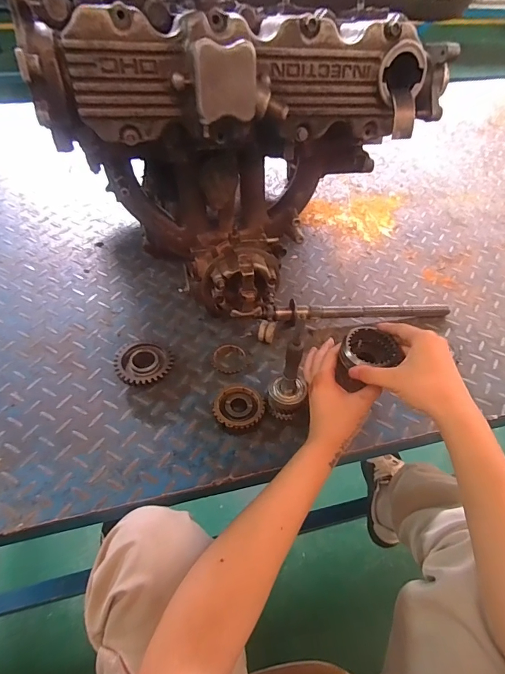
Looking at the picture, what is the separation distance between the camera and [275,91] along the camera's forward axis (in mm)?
436

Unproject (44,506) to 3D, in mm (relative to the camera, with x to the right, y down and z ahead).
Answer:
(-243, 199, 437)

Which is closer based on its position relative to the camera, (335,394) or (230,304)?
(335,394)

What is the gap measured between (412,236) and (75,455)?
732 mm

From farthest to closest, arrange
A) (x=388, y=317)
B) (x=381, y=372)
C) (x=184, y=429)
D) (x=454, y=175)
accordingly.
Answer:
(x=454, y=175) → (x=388, y=317) → (x=184, y=429) → (x=381, y=372)

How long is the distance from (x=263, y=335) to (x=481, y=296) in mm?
417

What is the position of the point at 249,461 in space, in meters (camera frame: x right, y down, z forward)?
(-0.003, 0.162, 0.480)

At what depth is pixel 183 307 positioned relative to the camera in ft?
2.161

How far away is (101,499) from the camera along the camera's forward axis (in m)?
0.443

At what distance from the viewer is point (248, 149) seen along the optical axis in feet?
1.821

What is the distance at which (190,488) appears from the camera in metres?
0.447

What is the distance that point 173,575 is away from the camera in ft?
1.129

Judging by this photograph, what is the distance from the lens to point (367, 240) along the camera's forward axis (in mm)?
797

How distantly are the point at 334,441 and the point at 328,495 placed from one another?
30.00 inches

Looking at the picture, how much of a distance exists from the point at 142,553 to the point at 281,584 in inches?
30.56

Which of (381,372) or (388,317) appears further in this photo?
(388,317)

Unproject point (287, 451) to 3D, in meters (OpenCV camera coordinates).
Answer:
(0.046, 0.152, 0.491)

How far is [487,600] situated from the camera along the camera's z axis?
329 mm

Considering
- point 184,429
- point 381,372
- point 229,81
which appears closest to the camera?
point 229,81

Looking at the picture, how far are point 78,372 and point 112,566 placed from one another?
0.296 meters

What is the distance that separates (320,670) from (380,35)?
2.646 feet

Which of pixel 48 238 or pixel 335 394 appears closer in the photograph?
pixel 335 394

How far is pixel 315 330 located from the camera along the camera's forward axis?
63.6cm
